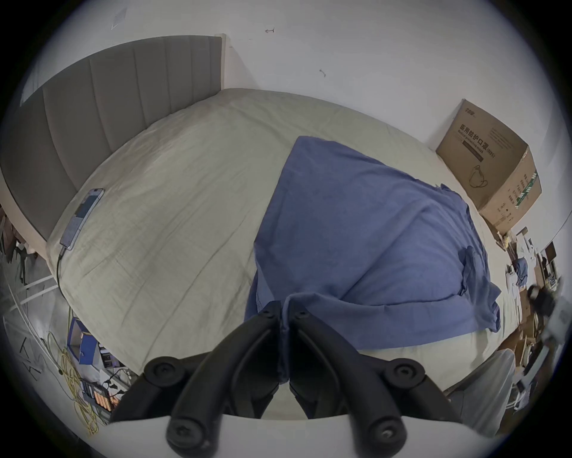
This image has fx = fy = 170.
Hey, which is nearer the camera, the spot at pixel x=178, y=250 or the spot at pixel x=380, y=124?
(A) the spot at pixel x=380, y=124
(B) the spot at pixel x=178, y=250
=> B
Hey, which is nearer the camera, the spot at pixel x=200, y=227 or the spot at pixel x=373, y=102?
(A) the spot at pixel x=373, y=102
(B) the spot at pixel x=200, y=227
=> B
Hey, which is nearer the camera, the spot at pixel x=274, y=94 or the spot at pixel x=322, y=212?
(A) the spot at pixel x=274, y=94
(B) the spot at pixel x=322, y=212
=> B
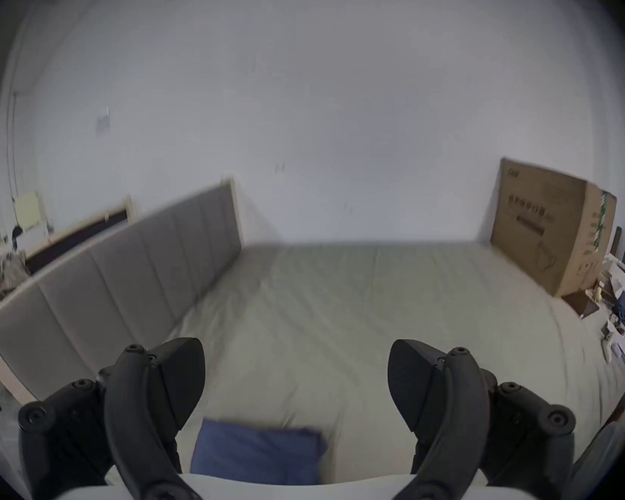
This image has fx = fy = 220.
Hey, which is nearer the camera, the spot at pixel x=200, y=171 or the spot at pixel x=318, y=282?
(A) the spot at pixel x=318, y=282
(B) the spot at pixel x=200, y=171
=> A
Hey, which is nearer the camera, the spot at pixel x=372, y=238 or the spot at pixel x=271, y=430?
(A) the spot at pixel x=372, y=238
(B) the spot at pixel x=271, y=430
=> B
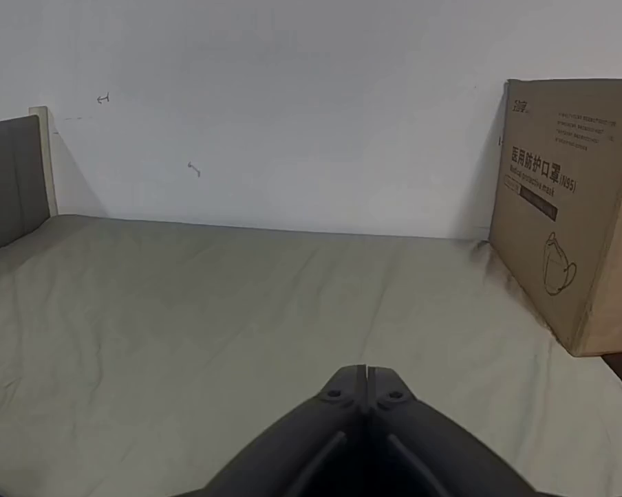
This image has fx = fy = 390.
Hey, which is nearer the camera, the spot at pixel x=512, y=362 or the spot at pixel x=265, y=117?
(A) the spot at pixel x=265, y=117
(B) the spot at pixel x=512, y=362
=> B
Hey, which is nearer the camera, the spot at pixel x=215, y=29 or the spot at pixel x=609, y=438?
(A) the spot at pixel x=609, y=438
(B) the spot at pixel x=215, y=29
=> A
